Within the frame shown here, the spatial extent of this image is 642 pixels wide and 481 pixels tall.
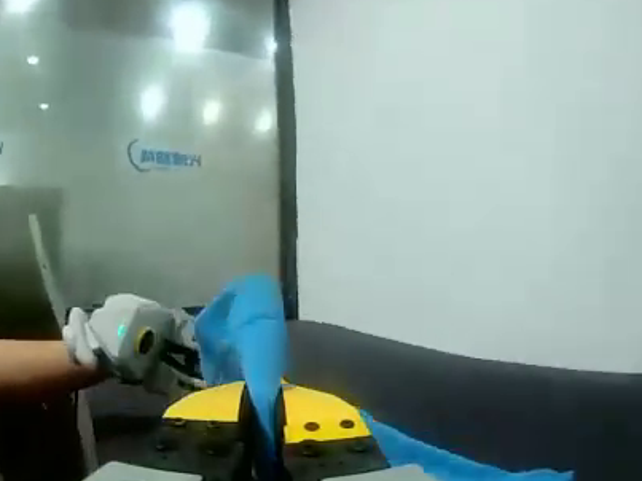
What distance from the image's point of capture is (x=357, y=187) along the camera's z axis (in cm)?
97.6

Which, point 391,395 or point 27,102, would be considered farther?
point 27,102

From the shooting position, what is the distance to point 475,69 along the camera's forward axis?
64.4cm

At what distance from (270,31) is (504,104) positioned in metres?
1.05

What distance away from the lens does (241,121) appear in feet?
3.72

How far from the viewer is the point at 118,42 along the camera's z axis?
2.797 feet

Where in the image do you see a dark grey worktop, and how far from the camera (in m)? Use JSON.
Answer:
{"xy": [526, 406], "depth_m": 0.384}

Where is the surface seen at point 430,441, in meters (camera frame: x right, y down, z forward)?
(0.142, 0.241, 0.341)

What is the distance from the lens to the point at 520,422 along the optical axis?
34.4 cm

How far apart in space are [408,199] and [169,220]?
71.4 centimetres

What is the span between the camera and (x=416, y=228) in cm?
81.3

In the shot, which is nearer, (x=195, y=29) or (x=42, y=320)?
(x=42, y=320)

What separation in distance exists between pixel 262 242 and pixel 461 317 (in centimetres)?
73.2

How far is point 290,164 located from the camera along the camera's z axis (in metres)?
1.22

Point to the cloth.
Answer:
(247, 327)

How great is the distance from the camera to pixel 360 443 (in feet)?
0.24

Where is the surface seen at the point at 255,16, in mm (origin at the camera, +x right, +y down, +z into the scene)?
(-242, -948, 1182)

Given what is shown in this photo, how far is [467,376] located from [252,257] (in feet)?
2.70
